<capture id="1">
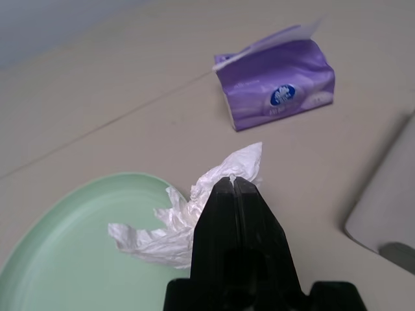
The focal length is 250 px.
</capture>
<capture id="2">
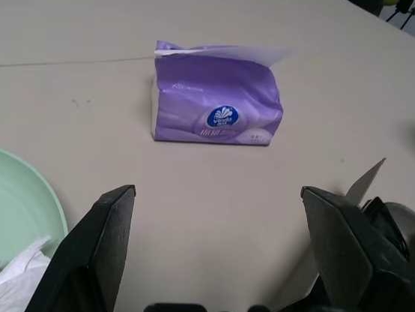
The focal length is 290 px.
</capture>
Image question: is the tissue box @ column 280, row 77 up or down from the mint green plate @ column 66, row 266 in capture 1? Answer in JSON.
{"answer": "up"}
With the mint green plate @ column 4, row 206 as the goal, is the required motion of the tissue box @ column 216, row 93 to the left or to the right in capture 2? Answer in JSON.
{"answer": "left"}
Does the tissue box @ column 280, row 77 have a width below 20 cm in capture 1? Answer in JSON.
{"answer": true}
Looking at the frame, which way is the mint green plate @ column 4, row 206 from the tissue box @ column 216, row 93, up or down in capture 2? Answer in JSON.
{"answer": "down"}
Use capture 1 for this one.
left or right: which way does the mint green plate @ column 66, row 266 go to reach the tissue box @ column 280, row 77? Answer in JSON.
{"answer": "right"}
